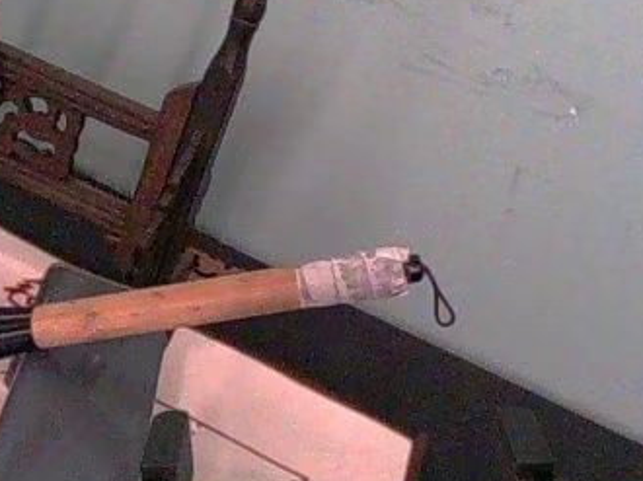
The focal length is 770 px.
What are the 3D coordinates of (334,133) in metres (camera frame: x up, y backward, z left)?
(0.059, -0.420, -0.007)

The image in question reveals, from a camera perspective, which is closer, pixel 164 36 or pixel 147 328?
pixel 147 328

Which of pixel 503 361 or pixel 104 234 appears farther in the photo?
pixel 503 361

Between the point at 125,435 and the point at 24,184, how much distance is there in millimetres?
154

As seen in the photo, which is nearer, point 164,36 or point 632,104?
point 632,104

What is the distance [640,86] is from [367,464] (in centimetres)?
22.0

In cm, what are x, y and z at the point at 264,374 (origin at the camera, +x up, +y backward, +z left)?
(-6.3, -36.7, 2.7)

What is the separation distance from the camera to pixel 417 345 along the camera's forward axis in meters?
0.442

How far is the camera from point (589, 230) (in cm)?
40.5

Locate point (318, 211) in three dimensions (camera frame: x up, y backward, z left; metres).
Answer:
(0.017, -0.441, 0.002)

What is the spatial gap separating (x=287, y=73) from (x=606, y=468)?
0.880ft

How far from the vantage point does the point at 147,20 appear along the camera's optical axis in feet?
1.383

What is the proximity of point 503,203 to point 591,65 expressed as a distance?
0.084m

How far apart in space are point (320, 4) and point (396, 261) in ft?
0.705

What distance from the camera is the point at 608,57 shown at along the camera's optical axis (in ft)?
1.205

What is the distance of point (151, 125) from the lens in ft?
1.019

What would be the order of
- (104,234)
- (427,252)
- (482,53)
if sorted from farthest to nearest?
(427,252) > (104,234) > (482,53)

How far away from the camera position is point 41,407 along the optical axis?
0.223m

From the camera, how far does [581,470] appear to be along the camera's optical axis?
40.0cm

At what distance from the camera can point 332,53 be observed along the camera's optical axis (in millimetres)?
402

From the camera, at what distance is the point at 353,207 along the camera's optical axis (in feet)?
1.427

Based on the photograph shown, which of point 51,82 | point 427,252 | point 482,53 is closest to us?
point 51,82

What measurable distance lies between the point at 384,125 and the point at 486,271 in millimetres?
100
